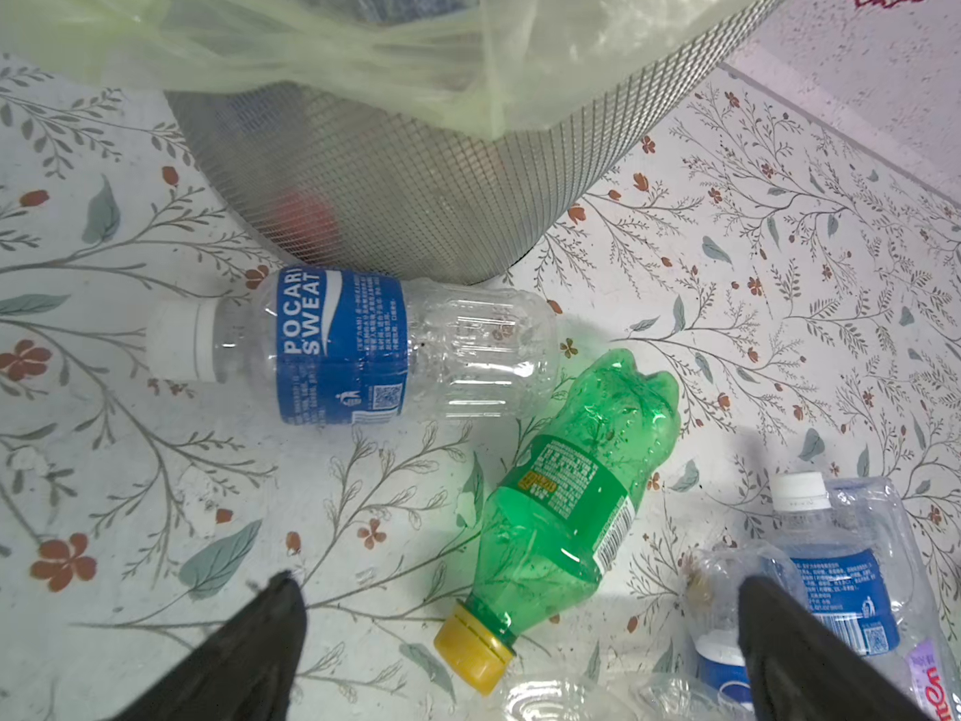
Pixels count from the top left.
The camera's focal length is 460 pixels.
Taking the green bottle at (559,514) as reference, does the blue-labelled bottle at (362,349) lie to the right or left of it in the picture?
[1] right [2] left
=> [2] left
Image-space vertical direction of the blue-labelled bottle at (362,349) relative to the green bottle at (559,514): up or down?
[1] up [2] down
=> [1] up
